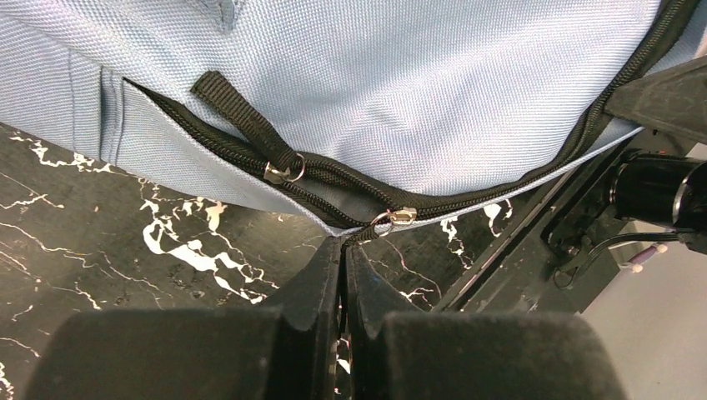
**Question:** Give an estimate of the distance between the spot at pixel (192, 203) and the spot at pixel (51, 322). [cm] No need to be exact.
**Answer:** Somewhere around 11 cm.

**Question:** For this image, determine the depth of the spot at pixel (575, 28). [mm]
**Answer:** 160 mm, roughly.

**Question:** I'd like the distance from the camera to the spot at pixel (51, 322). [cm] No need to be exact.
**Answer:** Estimated at 22 cm.

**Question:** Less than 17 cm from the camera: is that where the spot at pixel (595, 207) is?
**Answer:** no

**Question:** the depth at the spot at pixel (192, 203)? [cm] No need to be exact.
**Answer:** I'd say 23 cm.

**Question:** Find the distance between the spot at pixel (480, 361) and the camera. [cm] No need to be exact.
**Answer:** Its depth is about 3 cm.

